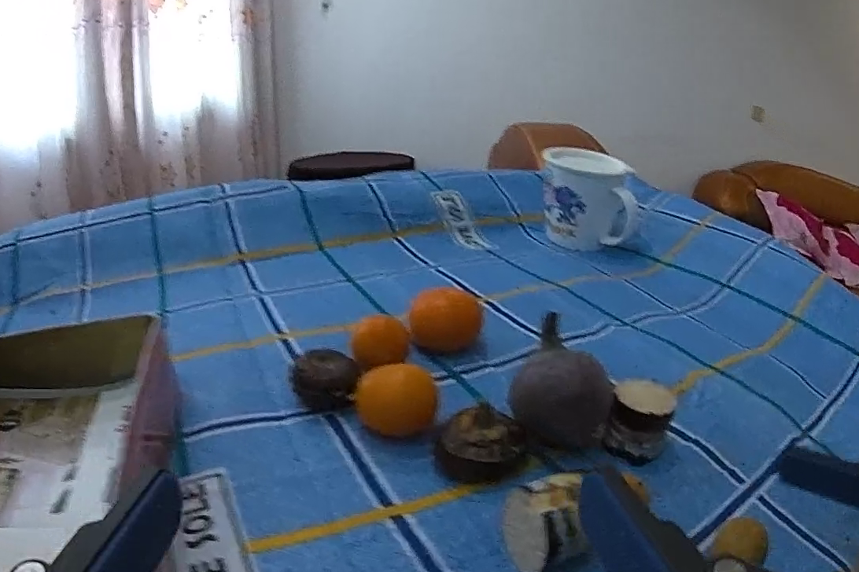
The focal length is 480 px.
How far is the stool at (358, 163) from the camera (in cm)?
221.6
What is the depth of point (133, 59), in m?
1.257
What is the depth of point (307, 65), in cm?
234.3
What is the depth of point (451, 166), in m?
2.490
